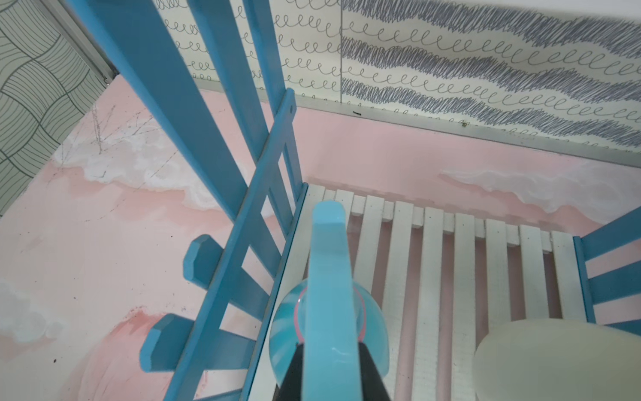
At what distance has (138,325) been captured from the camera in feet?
0.936

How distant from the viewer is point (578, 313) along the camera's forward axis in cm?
24.8

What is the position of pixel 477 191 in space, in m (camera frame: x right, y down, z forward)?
(0.182, -0.010, 0.328)

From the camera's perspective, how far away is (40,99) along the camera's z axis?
416 millimetres

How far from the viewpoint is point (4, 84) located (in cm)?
37.4

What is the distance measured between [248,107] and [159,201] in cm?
24.5

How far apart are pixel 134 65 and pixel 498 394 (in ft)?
0.870

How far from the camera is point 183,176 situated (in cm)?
36.0

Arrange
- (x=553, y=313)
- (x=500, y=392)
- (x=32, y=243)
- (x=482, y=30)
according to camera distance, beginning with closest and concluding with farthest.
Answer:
(x=500, y=392)
(x=553, y=313)
(x=482, y=30)
(x=32, y=243)

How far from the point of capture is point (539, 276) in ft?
0.867

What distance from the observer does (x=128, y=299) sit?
297 millimetres

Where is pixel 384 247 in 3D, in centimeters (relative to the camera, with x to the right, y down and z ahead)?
(6.5, 4.4, 29.2)

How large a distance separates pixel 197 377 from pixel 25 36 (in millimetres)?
492

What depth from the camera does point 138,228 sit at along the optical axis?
1.090 ft

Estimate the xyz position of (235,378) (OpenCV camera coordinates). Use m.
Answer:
(-0.075, 0.147, 0.259)

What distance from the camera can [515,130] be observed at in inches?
14.98

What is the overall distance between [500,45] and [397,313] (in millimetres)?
276

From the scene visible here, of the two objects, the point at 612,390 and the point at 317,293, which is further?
the point at 612,390

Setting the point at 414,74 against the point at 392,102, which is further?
the point at 392,102

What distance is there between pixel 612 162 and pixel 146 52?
1.555 ft

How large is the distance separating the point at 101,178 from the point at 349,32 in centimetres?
34.4

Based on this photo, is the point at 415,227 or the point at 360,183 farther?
the point at 360,183

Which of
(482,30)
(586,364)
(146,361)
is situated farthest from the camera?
(482,30)
